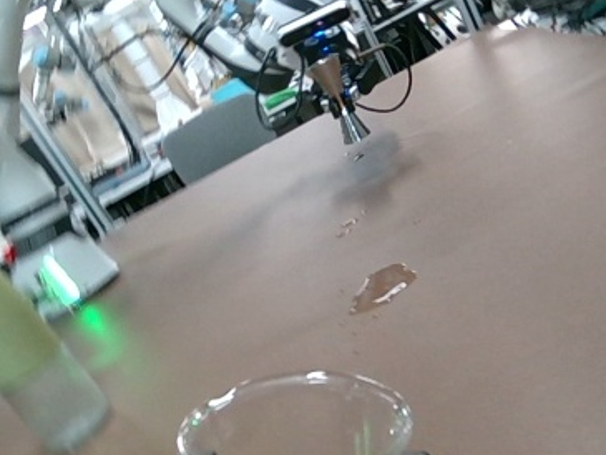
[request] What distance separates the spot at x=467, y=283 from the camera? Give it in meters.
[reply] 0.518 meters
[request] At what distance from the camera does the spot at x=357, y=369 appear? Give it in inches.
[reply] 19.1 inches
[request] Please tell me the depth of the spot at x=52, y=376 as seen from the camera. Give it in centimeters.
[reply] 61.9 centimeters
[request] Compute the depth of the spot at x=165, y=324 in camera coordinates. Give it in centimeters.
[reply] 83.2 centimeters
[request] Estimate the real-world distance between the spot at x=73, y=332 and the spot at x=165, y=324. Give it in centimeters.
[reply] 28.4 centimeters
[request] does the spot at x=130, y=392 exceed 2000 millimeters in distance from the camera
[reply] Nope
